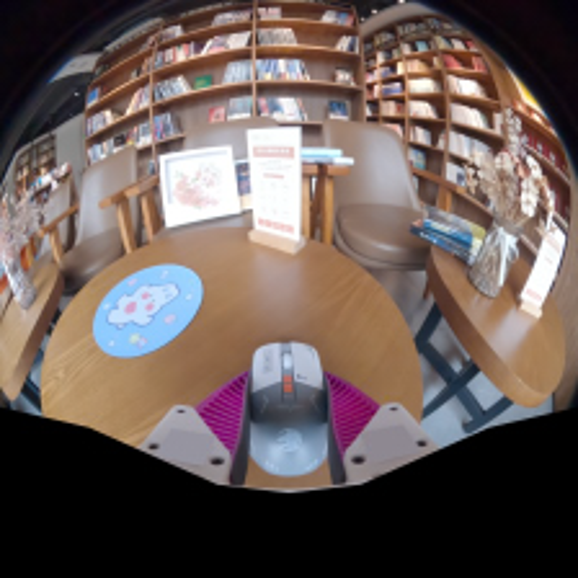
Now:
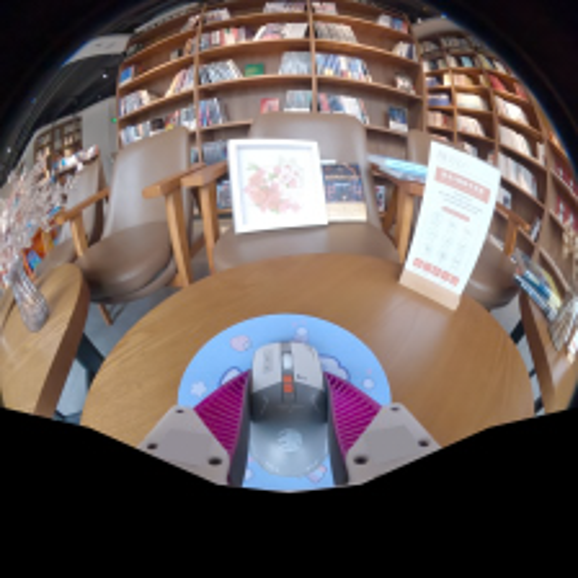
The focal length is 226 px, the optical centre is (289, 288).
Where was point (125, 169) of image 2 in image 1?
[90, 186]
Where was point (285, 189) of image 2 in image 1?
[205, 189]
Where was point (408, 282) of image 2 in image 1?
[257, 237]
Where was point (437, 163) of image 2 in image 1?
[253, 143]
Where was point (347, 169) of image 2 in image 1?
hidden
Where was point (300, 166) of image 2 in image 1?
[217, 168]
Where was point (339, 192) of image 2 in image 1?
hidden
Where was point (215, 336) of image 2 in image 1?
[121, 282]
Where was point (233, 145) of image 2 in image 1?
[163, 160]
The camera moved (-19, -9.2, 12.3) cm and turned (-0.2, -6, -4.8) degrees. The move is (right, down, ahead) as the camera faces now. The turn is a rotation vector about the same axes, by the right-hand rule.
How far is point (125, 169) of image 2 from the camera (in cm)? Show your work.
In image 1: (90, 186)
Lens distortion: too large to triangulate
Depth by eye ≈ 71.2 cm
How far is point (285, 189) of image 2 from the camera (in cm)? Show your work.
In image 1: (205, 189)
Lens distortion: too large to triangulate
Depth by eye ≈ 64.3 cm
